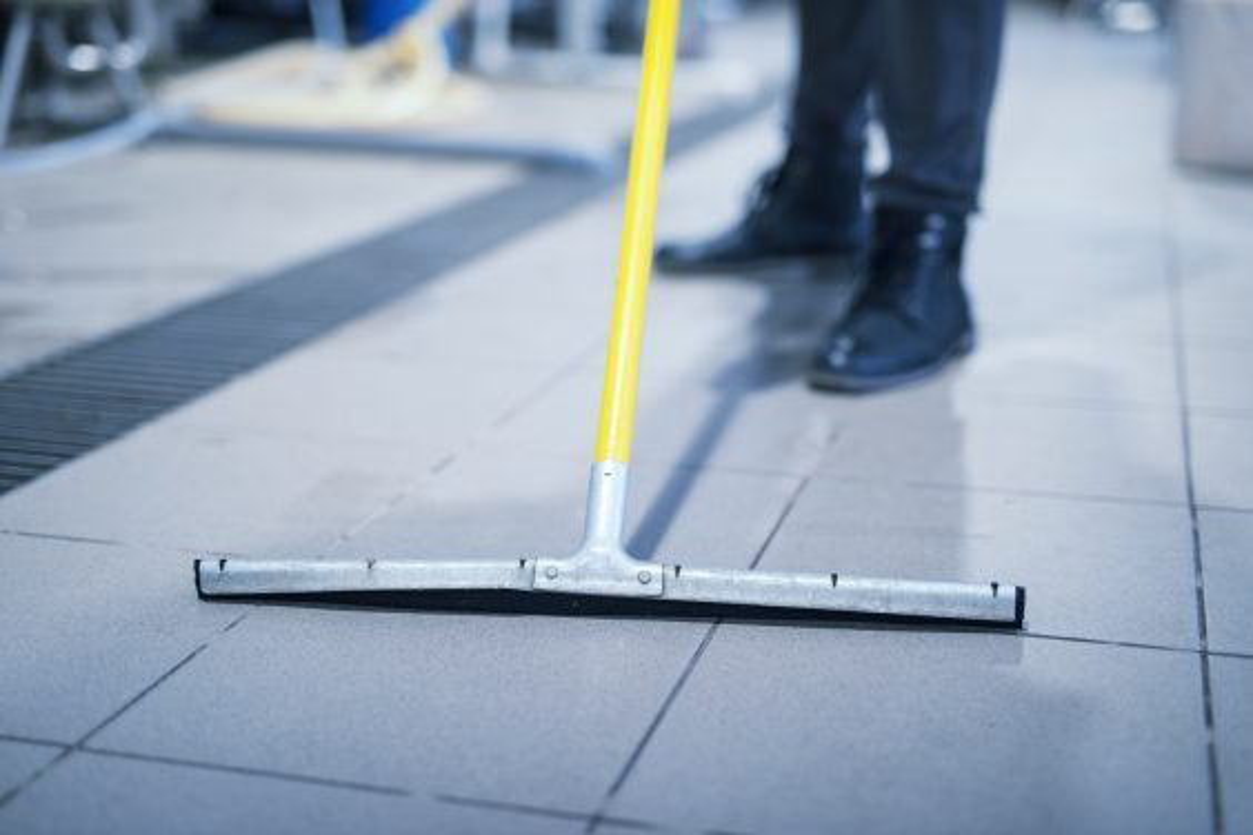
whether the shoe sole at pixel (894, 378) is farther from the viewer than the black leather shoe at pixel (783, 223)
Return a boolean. False
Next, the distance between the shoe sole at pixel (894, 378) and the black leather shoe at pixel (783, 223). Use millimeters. 477
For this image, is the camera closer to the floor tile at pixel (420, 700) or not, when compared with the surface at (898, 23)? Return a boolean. True
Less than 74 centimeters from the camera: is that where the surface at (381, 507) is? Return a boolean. False
